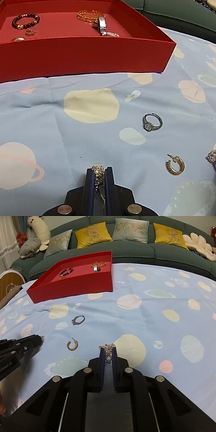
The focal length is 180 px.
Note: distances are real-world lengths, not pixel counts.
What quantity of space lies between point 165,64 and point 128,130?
12.2 centimetres

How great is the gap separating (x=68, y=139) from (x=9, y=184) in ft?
0.201

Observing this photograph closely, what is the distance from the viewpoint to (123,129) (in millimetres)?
163

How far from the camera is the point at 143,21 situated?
271mm

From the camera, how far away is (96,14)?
0.355 metres

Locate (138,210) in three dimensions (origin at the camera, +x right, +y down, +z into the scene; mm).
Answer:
(14, 46, 72)

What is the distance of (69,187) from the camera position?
4.61 inches

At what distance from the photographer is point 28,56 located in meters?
0.164

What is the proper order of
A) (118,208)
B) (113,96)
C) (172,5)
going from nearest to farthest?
(118,208), (113,96), (172,5)

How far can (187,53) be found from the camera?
0.324 metres

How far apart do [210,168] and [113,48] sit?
161 millimetres

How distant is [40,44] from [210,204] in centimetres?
21.7

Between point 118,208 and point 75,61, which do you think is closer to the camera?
point 118,208

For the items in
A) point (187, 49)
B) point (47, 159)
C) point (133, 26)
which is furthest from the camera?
point (187, 49)

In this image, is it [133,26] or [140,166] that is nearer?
[140,166]

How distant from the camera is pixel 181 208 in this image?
0.393 ft

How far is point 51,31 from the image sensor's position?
27.9 cm

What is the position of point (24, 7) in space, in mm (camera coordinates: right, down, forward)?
(-170, -217, 305)

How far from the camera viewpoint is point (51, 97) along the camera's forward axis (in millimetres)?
167

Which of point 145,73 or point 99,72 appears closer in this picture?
point 99,72

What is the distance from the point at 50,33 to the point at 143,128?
21.9cm

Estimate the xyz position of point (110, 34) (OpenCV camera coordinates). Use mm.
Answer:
(5, -119, 275)
